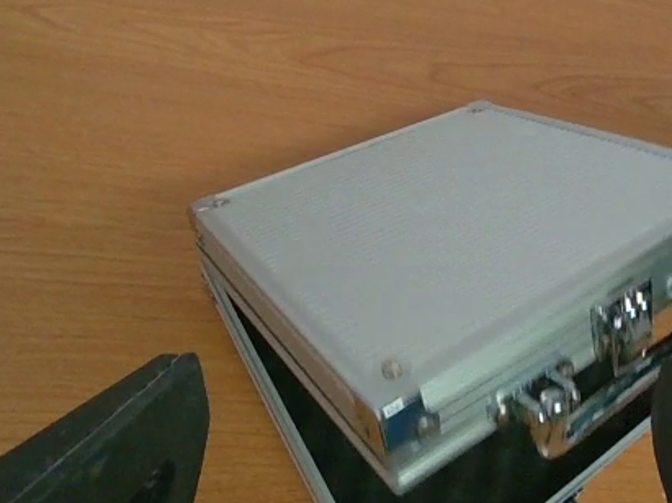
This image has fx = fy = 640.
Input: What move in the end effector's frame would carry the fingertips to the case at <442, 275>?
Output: 0.2in to the right / 2.7in down / 5.2in forward
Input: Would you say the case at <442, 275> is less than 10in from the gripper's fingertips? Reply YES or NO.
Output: YES
